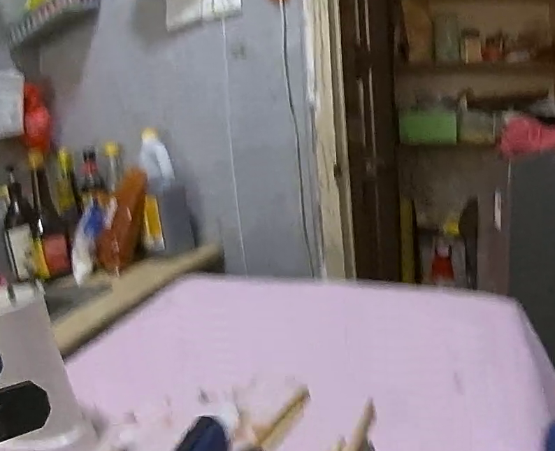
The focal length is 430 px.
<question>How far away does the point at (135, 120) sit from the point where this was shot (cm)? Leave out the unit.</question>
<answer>89.8</answer>
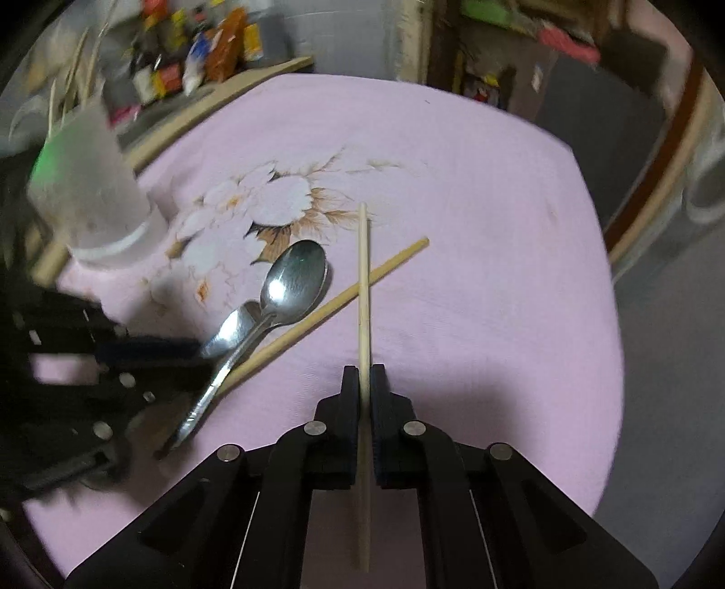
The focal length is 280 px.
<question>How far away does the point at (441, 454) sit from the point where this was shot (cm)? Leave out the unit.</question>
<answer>6.6</answer>
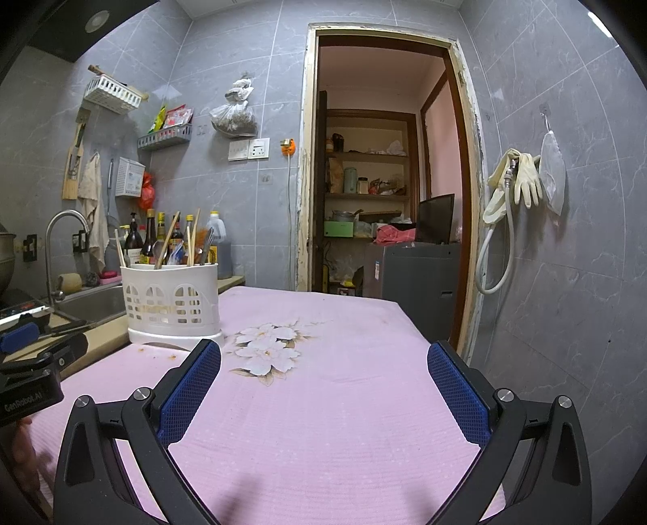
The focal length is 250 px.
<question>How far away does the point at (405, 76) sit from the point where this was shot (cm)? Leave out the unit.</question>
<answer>158.2</answer>
